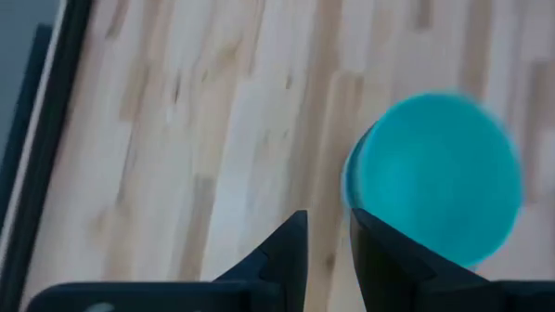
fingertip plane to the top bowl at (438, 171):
18.0 centimetres
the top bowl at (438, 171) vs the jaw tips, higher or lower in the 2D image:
higher
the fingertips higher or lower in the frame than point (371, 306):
higher
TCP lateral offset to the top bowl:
right by 12.5 centimetres
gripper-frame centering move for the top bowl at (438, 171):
right by 12.5 centimetres; down by 4.6 centimetres
